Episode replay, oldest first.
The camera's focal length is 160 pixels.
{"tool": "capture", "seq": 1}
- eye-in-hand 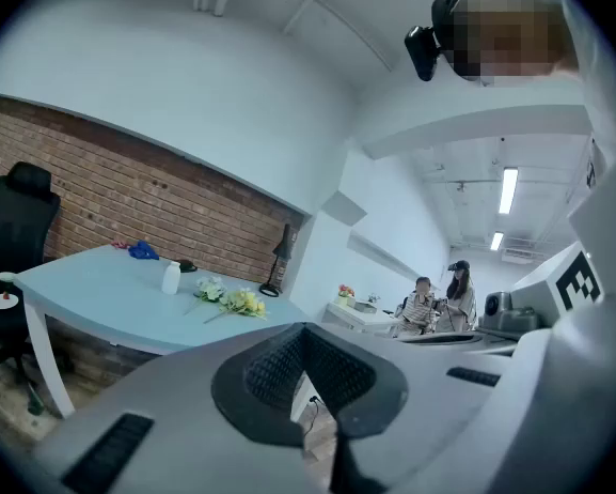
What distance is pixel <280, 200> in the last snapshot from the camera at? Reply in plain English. Maybe 1172 mm.
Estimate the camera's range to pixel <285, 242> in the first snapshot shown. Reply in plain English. 1130 mm, roughly.
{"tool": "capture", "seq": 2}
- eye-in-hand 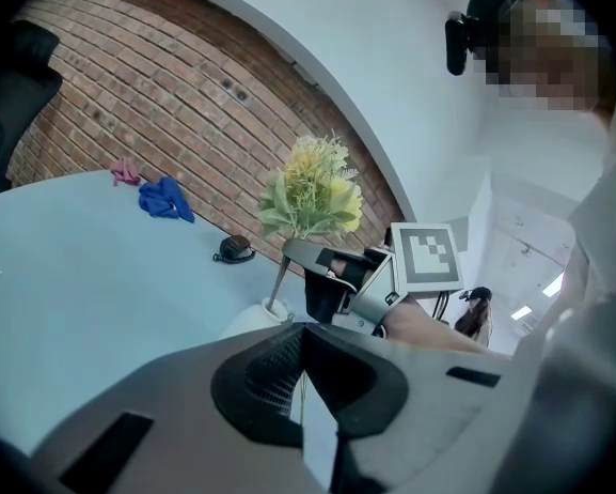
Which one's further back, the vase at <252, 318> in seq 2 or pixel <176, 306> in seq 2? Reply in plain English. Pixel <176, 306> in seq 2 is the more distant one.
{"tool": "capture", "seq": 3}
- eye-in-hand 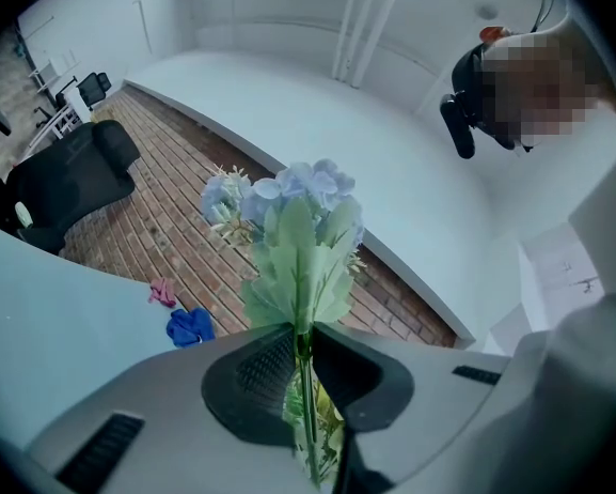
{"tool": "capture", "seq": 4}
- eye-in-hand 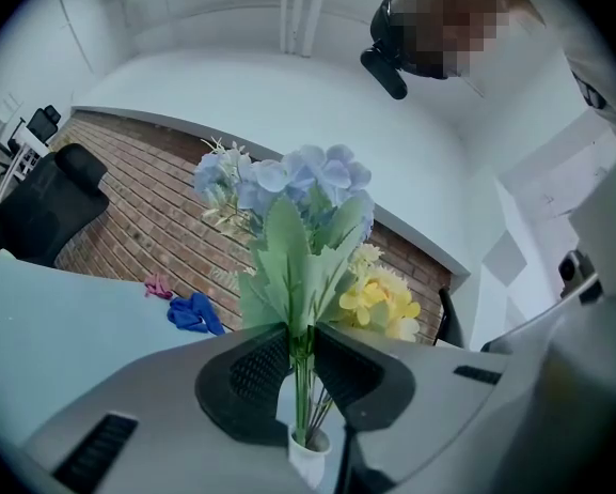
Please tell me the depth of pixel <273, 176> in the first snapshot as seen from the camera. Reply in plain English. That's 1080 mm.
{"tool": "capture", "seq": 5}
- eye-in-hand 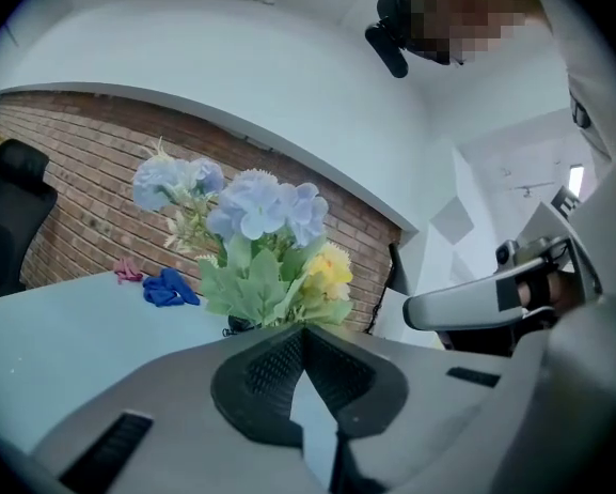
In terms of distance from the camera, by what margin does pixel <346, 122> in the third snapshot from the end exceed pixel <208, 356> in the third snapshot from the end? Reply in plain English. It's 799 mm deeper.
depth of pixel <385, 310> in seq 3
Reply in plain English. About 638 mm from the camera.
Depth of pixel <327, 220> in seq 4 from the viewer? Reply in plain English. Somewhere near 109 mm.
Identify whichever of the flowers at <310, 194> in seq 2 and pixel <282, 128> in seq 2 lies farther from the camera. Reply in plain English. That's pixel <282, 128> in seq 2.
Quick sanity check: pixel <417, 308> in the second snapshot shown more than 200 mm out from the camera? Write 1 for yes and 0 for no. 0
